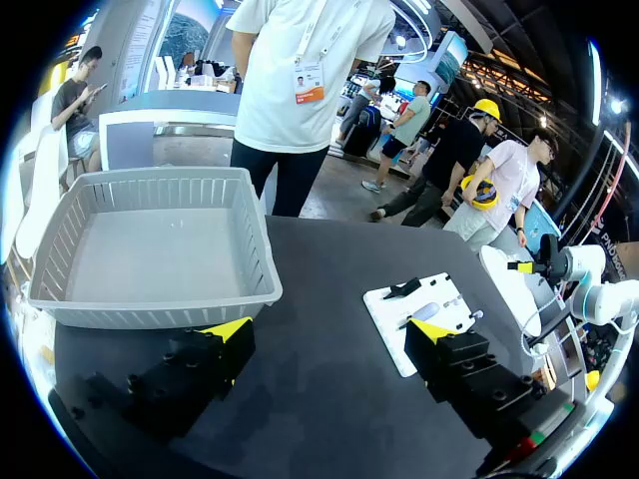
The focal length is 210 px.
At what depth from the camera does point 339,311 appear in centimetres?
28.8

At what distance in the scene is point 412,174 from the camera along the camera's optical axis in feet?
12.470

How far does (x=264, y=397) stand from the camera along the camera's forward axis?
0.174 meters

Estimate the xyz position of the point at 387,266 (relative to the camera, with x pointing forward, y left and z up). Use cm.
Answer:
(41.2, -11.8, -4.6)

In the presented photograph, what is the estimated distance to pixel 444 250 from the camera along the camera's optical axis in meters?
0.599

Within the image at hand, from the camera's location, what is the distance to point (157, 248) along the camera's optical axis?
0.718 feet

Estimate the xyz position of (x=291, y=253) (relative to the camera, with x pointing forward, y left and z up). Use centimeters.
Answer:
(32.7, 6.0, -1.5)

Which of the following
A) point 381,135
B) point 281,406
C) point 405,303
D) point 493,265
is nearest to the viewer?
point 281,406

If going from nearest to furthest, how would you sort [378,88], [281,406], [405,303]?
[281,406], [405,303], [378,88]

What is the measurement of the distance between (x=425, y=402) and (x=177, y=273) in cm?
39.2

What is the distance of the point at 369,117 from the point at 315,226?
273.8 cm

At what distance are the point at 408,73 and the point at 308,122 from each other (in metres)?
4.609

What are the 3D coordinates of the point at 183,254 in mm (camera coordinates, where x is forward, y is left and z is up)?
(240, 202, -15)

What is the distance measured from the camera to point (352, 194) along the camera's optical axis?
221.2 centimetres

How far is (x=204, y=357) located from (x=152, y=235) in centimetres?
27.7

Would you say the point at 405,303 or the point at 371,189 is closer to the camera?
the point at 405,303

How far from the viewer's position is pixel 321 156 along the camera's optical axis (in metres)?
0.749

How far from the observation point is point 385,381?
0.768ft

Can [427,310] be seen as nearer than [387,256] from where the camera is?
Yes

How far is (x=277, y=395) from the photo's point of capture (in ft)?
0.595

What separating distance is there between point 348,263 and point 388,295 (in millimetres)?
89

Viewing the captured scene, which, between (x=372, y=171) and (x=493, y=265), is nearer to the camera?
(x=493, y=265)

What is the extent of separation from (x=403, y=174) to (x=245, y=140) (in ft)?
11.377
